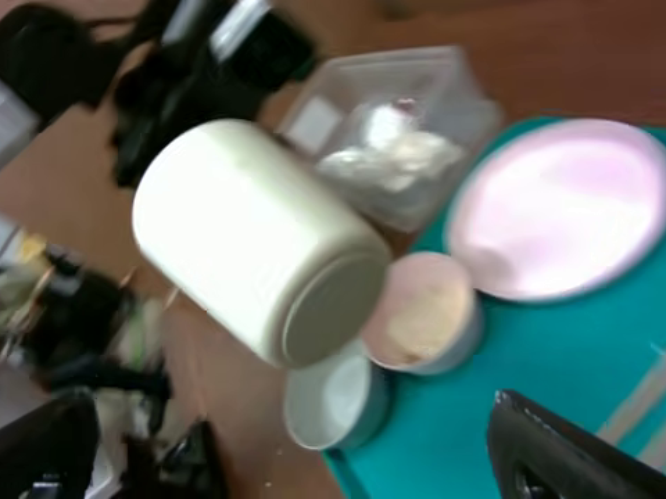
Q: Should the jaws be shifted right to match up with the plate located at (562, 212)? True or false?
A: true
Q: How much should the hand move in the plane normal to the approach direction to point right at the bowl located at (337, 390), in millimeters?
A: 48 millimeters to the right, 274 millimeters down
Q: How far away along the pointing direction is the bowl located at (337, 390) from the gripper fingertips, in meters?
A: around 0.310 meters
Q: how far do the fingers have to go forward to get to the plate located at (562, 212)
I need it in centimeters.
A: around 31.0 centimeters
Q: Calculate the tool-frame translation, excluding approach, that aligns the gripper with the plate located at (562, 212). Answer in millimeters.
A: 243 millimeters to the right, 68 millimeters down
